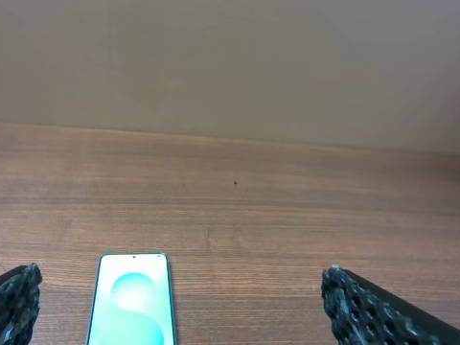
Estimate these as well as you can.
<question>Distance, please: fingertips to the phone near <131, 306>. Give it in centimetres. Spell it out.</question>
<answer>twenty centimetres</answer>
